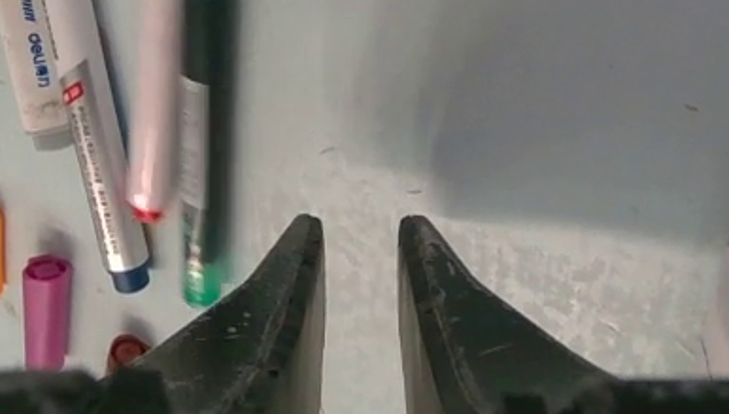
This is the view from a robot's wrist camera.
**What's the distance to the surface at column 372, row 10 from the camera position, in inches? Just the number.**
5.5

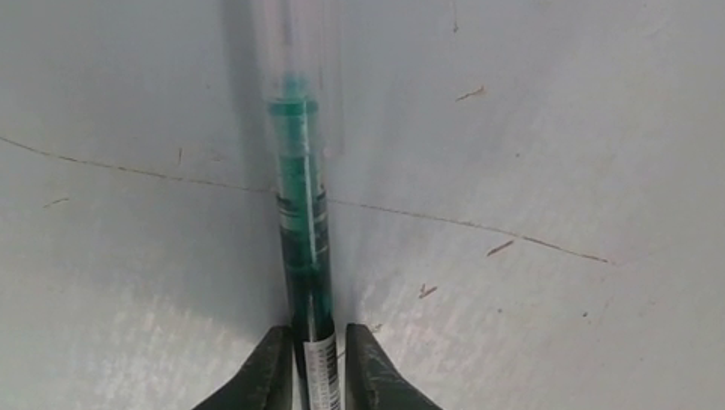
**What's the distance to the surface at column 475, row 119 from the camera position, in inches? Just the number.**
5.2

